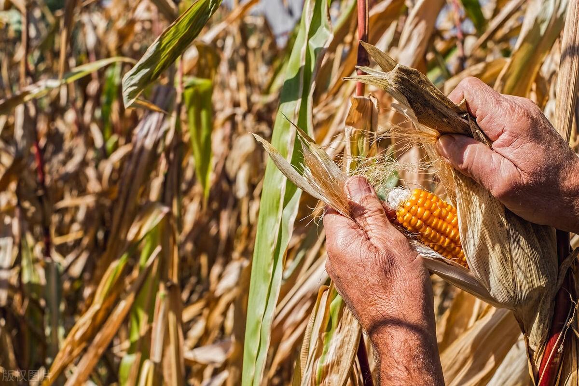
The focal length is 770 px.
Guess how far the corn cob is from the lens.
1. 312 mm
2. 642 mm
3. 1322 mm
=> 2. 642 mm
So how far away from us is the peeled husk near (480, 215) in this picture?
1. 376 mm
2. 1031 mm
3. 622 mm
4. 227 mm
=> 3. 622 mm
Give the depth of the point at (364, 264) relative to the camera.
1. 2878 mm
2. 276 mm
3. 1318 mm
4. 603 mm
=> 4. 603 mm
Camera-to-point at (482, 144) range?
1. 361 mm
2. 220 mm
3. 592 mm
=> 3. 592 mm
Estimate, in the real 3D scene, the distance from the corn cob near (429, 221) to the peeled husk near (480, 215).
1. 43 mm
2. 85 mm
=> 1. 43 mm
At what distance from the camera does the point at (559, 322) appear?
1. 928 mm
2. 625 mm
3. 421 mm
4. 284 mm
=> 2. 625 mm
